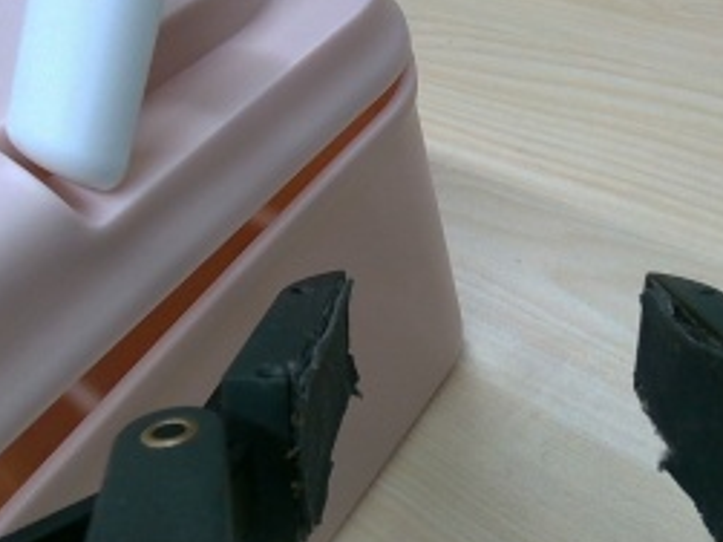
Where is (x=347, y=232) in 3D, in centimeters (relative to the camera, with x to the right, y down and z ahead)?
(-0.3, -0.9, 14.6)

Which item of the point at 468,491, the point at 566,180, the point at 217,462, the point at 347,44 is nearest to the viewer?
the point at 217,462

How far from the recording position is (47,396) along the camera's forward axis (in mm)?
110

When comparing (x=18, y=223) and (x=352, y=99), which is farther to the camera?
(x=352, y=99)

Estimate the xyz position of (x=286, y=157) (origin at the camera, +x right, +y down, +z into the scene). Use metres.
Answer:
(-0.014, -0.023, 0.128)

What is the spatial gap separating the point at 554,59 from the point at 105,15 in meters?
0.264

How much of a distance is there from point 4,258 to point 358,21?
79 mm

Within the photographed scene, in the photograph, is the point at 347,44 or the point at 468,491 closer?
the point at 347,44

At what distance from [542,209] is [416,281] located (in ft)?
0.352

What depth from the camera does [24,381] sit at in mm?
109

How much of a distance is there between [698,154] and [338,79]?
0.652 ft

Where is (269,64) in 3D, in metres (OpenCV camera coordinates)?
(-0.018, -0.041, 0.127)

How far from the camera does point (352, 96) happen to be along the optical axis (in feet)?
0.441

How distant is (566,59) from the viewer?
0.315 m

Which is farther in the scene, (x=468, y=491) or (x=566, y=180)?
(x=566, y=180)

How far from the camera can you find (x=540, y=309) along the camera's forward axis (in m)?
0.236

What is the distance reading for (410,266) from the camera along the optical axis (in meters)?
0.175

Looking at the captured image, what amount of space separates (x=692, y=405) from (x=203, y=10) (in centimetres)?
11.4

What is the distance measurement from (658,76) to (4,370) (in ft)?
0.969

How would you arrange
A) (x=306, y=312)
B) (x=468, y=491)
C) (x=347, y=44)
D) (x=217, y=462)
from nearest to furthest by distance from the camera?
(x=217, y=462) → (x=306, y=312) → (x=347, y=44) → (x=468, y=491)

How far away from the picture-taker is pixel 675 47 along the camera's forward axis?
300mm

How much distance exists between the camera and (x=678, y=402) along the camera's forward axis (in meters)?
0.081

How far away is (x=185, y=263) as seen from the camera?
12.0 cm
